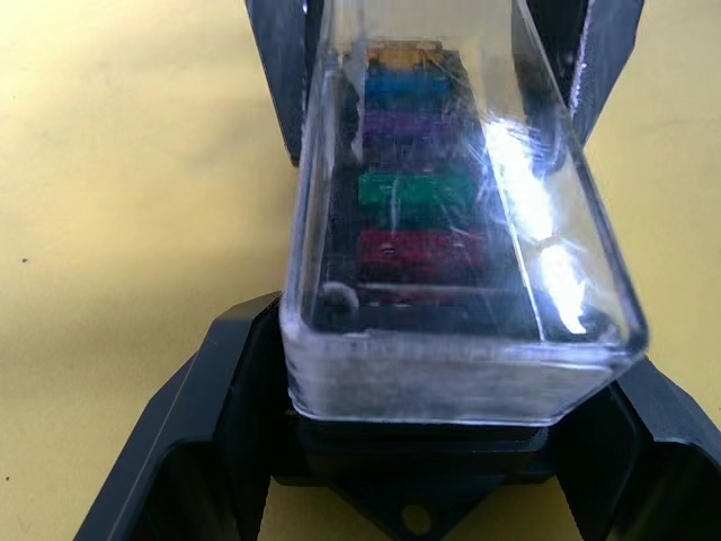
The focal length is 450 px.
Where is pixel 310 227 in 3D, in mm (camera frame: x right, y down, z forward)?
(-7, -6, 63)

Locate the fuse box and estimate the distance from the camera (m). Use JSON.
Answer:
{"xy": [423, 378], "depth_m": 0.055}

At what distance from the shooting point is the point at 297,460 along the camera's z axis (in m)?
0.076

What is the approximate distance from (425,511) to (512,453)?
0.019 meters

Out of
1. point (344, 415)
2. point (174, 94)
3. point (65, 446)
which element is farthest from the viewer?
point (174, 94)

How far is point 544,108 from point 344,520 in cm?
8.3

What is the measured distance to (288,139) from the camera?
3.84 inches

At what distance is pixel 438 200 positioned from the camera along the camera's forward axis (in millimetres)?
65

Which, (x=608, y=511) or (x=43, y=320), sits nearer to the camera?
(x=608, y=511)

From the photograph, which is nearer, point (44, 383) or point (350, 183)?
point (350, 183)

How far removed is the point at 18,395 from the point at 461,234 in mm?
100

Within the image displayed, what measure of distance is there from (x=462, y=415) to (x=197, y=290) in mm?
73

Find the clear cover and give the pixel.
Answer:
(451, 225)

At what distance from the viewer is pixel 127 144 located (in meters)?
0.138

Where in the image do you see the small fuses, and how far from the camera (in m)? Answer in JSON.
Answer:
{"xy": [419, 189], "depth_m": 0.066}

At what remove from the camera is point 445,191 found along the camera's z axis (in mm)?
66

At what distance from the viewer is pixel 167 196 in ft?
0.411

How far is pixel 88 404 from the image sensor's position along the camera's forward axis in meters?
0.094

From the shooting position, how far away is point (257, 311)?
2.90 inches

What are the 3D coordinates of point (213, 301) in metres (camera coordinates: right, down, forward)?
(-0.036, 0.008, 0.107)
